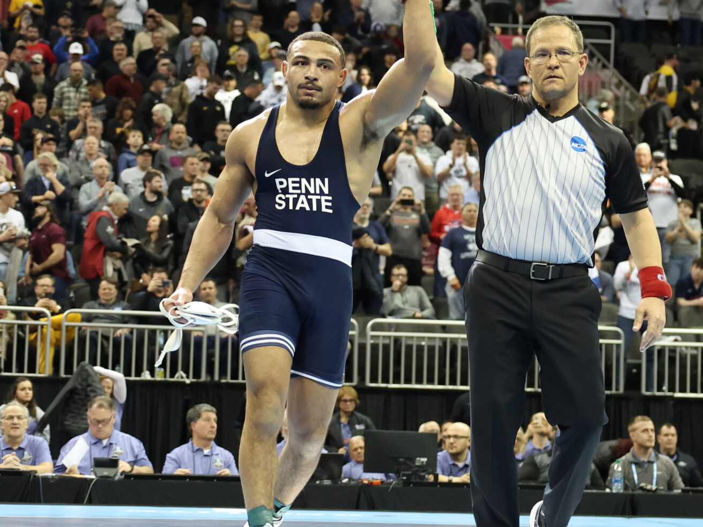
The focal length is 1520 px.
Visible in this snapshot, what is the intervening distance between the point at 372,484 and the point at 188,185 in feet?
15.3

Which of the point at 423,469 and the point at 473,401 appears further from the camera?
the point at 423,469

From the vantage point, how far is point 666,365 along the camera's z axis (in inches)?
551

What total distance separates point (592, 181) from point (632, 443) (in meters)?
7.31

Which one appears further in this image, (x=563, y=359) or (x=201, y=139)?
(x=201, y=139)

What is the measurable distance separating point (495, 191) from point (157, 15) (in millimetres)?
13559

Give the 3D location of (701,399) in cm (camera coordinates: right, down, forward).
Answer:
(325, 127, 1390)

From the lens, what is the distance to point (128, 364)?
13591 millimetres

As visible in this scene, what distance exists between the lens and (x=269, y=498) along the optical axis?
5096 mm

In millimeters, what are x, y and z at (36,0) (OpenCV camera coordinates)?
(-3756, -3150, 18460)

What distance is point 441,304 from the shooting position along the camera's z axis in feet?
48.0

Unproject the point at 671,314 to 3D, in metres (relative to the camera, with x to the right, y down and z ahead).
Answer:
(3.24, 0.51, 15.19)

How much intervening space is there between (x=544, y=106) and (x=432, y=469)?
644 centimetres

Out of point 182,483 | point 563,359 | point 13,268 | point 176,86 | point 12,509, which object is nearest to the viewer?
point 563,359

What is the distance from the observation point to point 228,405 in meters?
13.6

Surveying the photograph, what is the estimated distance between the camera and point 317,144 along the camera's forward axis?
17.5ft

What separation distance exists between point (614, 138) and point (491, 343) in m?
0.84

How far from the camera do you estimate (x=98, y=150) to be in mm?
15264

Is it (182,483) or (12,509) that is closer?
(12,509)

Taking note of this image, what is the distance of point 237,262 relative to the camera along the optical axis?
14014 mm

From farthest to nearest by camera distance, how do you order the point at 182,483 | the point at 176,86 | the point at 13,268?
the point at 176,86 → the point at 13,268 → the point at 182,483

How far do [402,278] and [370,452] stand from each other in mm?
3365

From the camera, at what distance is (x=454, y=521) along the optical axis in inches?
367
